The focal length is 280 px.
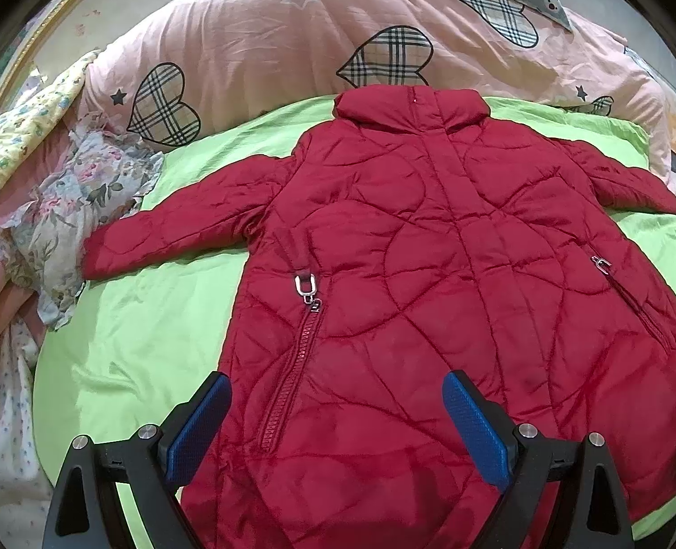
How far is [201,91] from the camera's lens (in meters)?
0.490

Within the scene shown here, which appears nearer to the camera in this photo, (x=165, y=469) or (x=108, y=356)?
(x=165, y=469)

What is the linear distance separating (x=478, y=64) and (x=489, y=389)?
0.549m

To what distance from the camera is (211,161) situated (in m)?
0.410

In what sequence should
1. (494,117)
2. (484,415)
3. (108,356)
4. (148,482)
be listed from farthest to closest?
(494,117), (108,356), (484,415), (148,482)

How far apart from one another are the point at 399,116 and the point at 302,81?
0.769 ft

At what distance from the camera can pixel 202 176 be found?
0.402 meters

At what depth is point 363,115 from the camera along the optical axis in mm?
406

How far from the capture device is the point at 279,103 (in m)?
0.518

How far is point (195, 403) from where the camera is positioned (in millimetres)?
83

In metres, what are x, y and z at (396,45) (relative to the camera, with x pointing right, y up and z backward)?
(0.108, 0.427, -0.387)

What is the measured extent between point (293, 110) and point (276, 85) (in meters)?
0.086

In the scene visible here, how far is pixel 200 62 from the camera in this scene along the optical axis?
431mm

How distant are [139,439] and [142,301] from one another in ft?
0.997

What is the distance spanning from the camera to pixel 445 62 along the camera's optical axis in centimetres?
39.2

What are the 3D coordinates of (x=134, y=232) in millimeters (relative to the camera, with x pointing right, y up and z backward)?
(-308, 67, -344)

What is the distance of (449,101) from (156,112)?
2.105ft

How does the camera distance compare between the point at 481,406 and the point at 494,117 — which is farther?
the point at 494,117

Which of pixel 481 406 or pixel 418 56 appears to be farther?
pixel 418 56

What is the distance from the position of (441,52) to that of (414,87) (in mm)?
115

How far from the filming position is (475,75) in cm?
39.5

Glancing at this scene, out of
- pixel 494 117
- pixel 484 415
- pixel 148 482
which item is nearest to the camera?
pixel 148 482

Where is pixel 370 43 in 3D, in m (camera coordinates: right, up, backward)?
(0.061, 0.431, -0.392)
